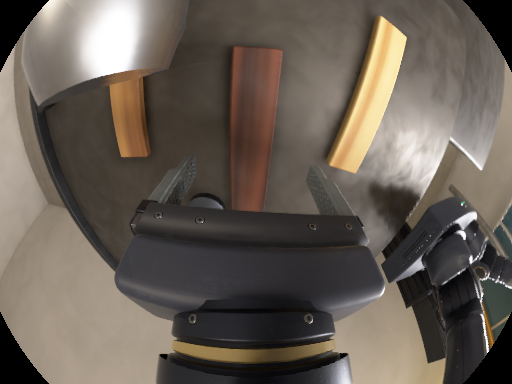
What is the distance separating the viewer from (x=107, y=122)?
0.531 feet

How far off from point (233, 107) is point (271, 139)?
0.179ft

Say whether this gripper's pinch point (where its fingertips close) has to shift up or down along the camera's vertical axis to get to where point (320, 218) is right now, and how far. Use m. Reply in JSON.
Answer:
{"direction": "down", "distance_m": 0.036}

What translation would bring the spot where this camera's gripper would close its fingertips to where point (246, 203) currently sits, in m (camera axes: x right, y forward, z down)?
(-0.010, 0.075, 0.039)

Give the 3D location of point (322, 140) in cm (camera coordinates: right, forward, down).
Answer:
(8.3, 19.6, -6.5)

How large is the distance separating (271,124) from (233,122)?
0.133 ft

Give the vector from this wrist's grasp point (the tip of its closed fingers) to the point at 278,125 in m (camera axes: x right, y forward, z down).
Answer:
(0.029, 0.023, -0.053)

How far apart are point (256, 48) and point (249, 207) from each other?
0.199 m

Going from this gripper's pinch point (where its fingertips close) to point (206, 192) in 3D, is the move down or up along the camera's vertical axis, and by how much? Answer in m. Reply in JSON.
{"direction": "down", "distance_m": 0.024}

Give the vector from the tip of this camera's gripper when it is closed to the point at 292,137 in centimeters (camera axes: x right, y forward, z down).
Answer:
(4.7, 3.2, -4.2)

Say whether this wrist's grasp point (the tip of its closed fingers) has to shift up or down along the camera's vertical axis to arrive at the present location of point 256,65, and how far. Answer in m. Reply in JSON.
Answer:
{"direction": "up", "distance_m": 0.100}

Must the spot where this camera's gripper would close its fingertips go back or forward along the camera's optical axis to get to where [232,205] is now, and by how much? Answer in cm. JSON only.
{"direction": "forward", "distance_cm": 7.6}

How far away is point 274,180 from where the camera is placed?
0.231 m

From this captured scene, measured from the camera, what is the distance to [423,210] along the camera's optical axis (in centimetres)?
146.2

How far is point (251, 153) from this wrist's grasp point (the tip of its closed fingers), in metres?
0.037

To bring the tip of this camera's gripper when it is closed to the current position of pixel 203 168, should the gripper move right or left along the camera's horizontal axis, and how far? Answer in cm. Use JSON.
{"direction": "left", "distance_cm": 6.7}

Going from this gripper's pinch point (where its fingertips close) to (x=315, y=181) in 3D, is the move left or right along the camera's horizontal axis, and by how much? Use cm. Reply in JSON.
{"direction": "right", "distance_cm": 5.6}

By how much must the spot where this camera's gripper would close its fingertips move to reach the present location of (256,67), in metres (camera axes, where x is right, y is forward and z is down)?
(0.003, -0.027, -0.098)

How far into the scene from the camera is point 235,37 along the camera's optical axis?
12.3 centimetres

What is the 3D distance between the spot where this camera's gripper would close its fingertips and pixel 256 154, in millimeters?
37
